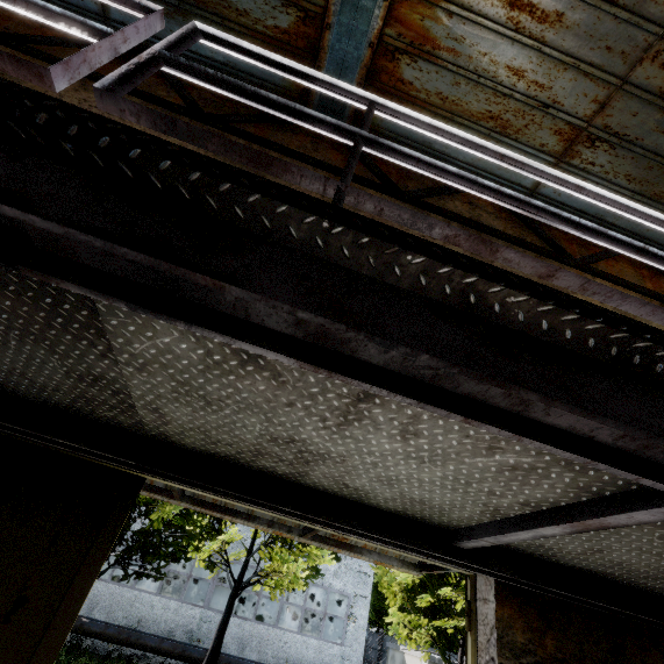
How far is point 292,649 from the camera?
20.0m

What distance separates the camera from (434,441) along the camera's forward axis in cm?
156

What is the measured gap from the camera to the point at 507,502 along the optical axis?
76.9 inches

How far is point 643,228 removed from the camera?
6.34 metres

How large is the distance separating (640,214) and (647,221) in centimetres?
5

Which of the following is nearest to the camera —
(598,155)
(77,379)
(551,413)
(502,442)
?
(551,413)

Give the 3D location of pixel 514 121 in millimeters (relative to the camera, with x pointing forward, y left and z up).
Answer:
(5581, -2705, 3118)

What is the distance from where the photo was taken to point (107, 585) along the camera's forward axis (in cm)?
1933

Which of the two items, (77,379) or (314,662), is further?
(314,662)

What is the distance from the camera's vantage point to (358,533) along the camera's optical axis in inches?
105

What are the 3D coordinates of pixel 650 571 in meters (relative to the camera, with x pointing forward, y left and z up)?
(2.37, -2.02, -1.52)

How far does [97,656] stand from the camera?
17338 mm

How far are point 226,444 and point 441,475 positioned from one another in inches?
48.5

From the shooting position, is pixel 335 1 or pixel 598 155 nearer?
pixel 335 1

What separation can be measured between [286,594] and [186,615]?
28015 mm

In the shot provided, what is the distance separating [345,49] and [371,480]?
231 inches

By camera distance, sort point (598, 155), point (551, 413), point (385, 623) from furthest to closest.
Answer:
point (385, 623) > point (598, 155) > point (551, 413)

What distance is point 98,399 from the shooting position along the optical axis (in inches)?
81.5

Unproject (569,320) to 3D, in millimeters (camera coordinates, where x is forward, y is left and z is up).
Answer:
(892, -564, 26)

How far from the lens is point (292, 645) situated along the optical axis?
20.1 metres

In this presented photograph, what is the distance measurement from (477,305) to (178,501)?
14.1ft

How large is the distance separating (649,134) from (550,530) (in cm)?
613
